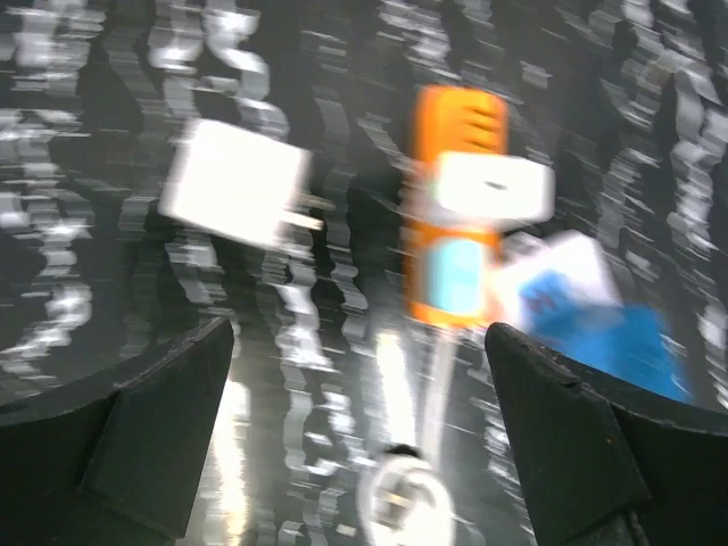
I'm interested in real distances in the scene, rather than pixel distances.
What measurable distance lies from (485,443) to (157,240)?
27.4 centimetres

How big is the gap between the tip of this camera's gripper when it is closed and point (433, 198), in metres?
0.122

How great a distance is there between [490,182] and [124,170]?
0.786 ft

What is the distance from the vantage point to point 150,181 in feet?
0.986

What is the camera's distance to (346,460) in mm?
313

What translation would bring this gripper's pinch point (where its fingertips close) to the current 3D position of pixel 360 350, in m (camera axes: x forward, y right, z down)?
(0.166, -0.002, 0.033)

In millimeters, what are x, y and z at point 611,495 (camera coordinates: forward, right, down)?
(77, 43, 38)

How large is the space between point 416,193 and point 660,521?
0.835 feet

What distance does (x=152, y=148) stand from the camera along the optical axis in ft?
0.988

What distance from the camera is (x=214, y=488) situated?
30.1 centimetres

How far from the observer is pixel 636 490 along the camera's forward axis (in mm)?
70

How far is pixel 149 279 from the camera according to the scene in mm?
299

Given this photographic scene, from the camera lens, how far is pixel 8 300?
0.288 metres

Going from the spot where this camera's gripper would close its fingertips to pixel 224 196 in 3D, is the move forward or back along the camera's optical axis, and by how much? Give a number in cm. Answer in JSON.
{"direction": "forward", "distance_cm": 10.0}

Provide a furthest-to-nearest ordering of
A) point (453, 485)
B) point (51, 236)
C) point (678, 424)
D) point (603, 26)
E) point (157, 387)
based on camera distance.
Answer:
point (603, 26), point (453, 485), point (51, 236), point (157, 387), point (678, 424)

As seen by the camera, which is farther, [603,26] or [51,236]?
[603,26]

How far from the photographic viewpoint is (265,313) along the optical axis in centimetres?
30.8

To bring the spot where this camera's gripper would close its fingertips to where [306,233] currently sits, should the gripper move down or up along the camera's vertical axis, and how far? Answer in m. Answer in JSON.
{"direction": "up", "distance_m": 0.050}

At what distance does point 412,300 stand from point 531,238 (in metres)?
0.103

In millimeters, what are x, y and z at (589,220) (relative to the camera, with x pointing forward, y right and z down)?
(339, 172, -44)

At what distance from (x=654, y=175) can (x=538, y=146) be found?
0.099 m

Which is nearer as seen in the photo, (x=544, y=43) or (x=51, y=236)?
(x=51, y=236)

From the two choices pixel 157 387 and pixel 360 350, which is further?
pixel 360 350

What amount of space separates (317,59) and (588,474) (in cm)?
31.2

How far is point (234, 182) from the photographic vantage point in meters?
0.250

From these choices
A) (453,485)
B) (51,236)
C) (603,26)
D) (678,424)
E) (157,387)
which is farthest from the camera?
(603,26)

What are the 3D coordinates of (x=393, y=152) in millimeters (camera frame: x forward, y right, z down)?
(321, 20, -90)
